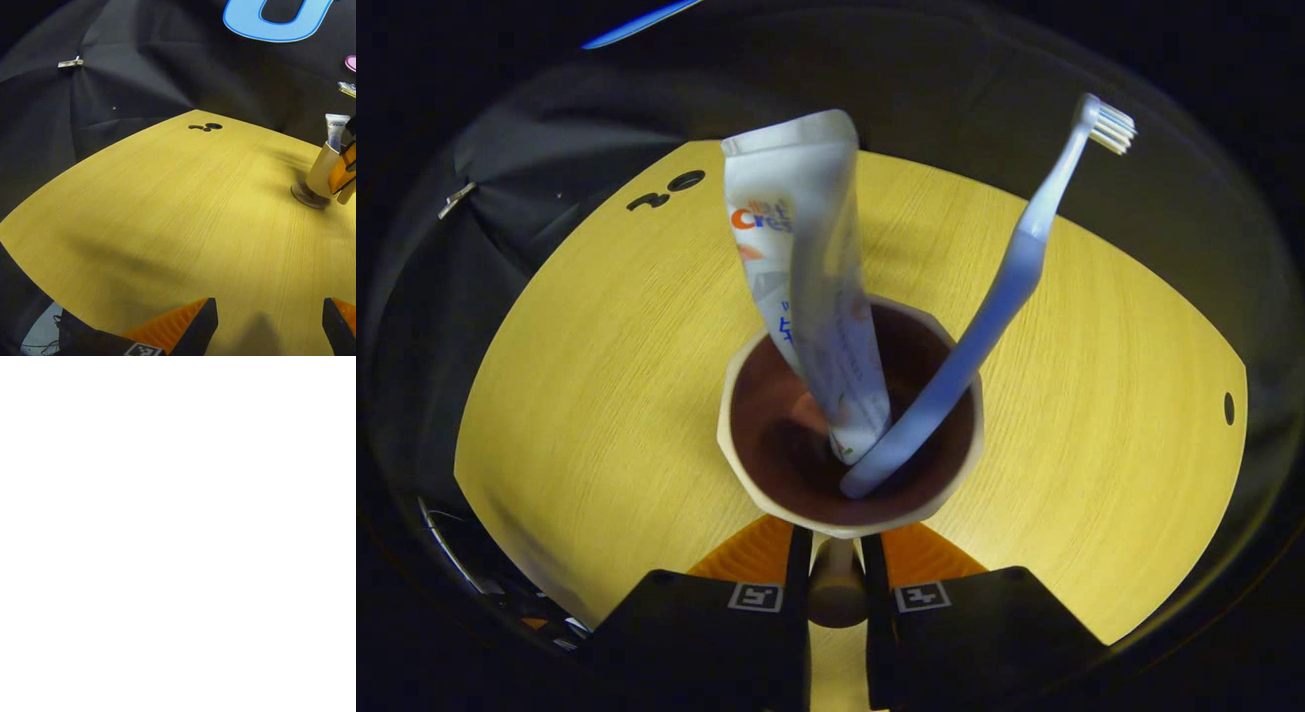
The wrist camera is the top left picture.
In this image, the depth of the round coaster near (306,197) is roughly 364 mm.
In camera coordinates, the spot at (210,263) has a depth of 245 mm.
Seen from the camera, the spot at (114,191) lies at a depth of 363 mm.
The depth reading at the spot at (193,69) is 648 mm.
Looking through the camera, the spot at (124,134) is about 741 mm away.
